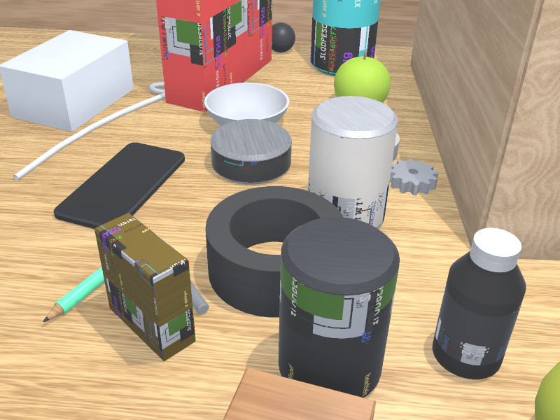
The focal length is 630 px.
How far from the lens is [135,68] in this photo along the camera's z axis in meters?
0.88

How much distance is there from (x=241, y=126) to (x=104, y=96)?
203mm

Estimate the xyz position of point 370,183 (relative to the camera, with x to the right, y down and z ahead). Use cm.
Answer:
(7.8, -2.3, 54.5)

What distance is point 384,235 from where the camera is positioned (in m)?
0.41

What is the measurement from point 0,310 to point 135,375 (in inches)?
5.24

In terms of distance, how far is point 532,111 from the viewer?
47.7cm

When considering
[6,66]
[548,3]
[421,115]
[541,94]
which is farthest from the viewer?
[421,115]

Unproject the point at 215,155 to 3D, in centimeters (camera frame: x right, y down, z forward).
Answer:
(-6.5, -5.6, 64.6)

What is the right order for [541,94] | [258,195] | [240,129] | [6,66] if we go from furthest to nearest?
1. [6,66]
2. [240,129]
3. [258,195]
4. [541,94]

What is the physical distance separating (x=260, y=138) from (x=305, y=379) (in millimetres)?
304

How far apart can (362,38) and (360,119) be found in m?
0.34

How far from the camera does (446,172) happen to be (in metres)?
0.67

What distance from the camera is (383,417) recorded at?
0.42 meters

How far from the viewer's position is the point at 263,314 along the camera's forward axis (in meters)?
0.50

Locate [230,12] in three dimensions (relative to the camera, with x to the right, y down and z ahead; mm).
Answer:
(-60, -239, 767)

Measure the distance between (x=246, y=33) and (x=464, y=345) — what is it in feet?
1.73

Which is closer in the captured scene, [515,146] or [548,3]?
[548,3]

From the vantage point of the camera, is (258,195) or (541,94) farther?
(258,195)

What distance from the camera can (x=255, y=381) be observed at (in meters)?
0.40

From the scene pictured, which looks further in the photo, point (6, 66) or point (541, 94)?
point (6, 66)

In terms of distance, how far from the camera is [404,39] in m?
1.18

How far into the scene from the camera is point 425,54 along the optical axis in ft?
2.64

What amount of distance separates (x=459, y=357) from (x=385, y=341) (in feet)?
0.21
